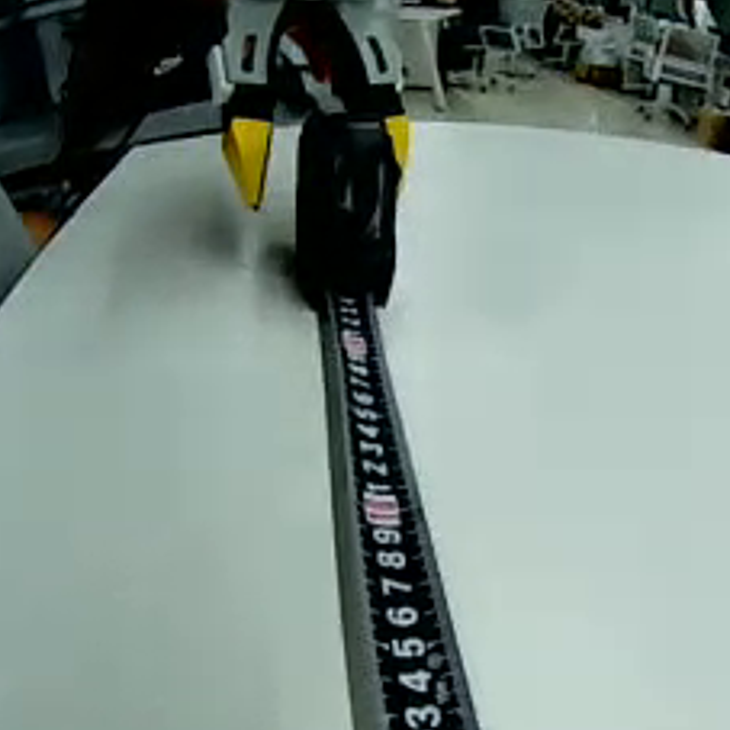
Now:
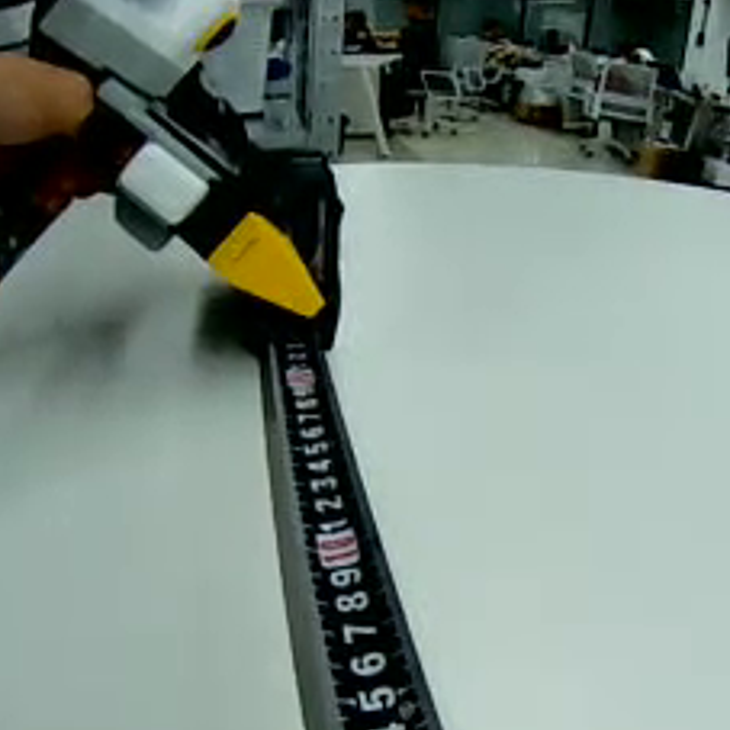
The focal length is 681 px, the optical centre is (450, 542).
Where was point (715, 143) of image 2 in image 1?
out of view
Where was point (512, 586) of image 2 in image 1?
[547, 548]
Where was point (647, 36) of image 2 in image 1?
[710, 2]
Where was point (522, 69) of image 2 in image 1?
[583, 28]
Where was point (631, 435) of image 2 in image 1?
[670, 409]
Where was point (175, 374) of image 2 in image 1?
[232, 327]
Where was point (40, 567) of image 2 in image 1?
[99, 509]
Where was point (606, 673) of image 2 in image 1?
[628, 635]
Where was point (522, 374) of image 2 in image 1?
[569, 343]
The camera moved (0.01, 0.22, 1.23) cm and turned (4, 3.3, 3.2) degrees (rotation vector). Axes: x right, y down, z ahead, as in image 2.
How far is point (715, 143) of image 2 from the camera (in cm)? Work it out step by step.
In image 1: out of view, so can't triangulate
Estimated depth ≈ 402.6 cm
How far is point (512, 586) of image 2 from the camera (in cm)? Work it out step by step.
In image 1: (547, 548)
Lens distortion: small
Without the rotation = (547, 548) rotated by (-4, -3.3, -3.2) degrees = (509, 591)
Parallax in y = 591 − 586 = 5 px, too small to triangulate
Estimated depth ≈ 19.8 cm
